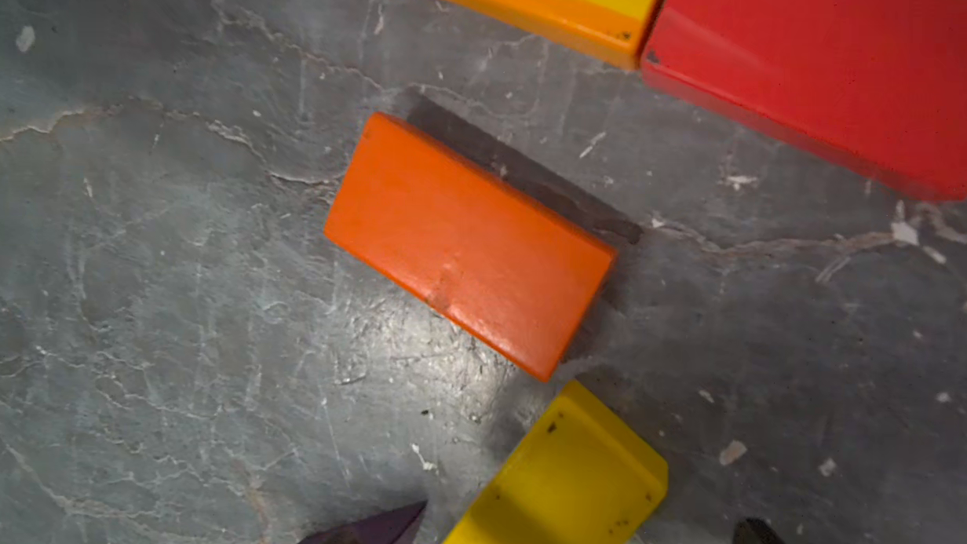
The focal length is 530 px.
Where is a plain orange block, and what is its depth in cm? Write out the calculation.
Position in the image: (468, 244)
Opposite edges: (346, 173), (582, 317)
Apparent size = √((582 − 346)² + (317 − 173)²) = 276 px
Physical size ≈ 5.9 cm
Depth = focal length × physical size ÷ apparent size = 530 × 5.9 ÷ 276 = 11.3 cm
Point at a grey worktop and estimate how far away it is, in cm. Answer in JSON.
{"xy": [49, 185], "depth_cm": 15.6}
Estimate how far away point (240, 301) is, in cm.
14.3
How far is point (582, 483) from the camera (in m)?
0.11
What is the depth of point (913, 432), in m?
0.11
